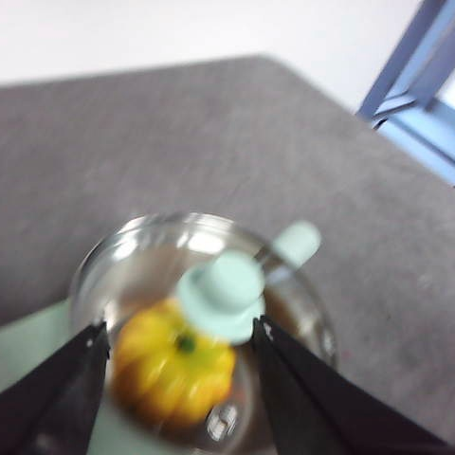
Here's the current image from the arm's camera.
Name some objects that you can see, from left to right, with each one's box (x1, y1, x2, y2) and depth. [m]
- metal bowl: [71, 213, 336, 454], 0.284 m
- yellow pumpkin: [113, 300, 235, 428], 0.259 m
- light green plastic object: [176, 250, 264, 344], 0.218 m
- light green plastic object: [272, 221, 321, 269], 0.344 m

